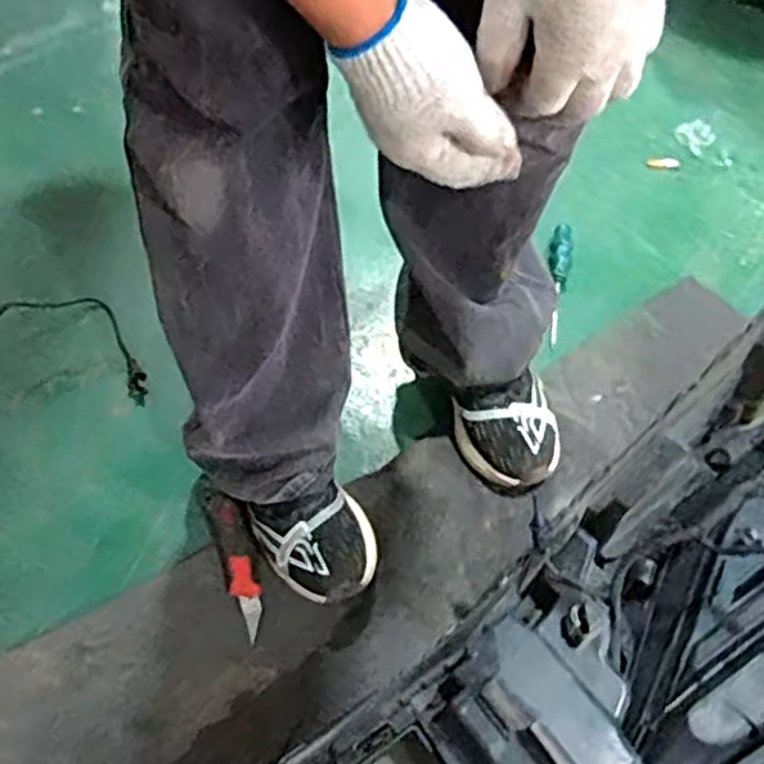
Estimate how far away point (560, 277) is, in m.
0.966
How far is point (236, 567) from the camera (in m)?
0.801
